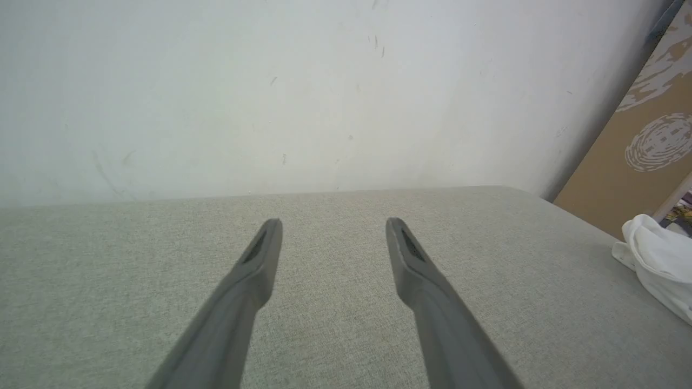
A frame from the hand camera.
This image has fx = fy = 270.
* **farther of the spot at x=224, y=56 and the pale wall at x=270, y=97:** The pale wall at x=270, y=97
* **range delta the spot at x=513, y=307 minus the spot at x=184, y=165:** -0.190m
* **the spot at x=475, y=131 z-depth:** 0.657m
